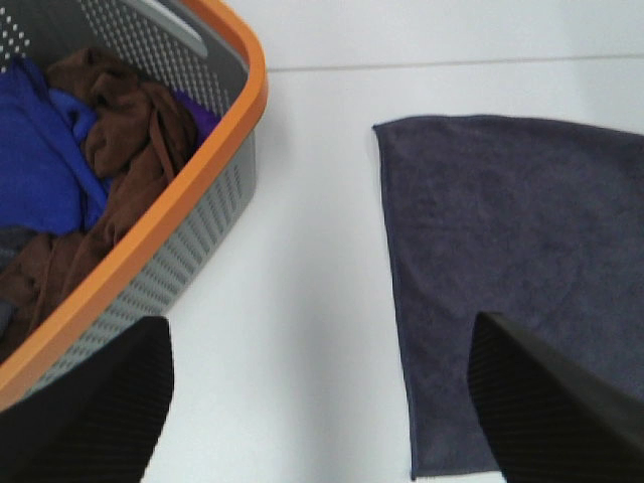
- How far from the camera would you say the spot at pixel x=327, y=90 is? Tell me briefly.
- 51.4 centimeters, roughly.
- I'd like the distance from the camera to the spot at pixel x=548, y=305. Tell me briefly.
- 45.7 centimeters from the camera.
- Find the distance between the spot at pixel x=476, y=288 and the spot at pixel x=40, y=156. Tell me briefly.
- Roughly 38.4 centimeters in a straight line.
